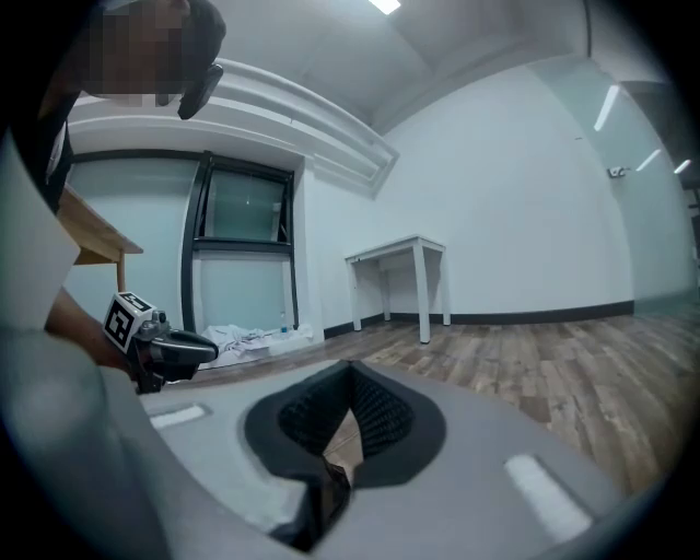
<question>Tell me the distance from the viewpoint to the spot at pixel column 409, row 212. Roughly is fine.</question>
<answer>Looks like 1.8 meters.</answer>
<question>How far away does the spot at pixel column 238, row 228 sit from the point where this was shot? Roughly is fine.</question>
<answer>1.4 meters, roughly.</answer>
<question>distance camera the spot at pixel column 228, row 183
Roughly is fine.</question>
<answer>1.3 meters from the camera.</answer>
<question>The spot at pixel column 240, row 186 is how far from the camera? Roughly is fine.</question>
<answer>The spot at pixel column 240, row 186 sits about 1.4 meters away.</answer>
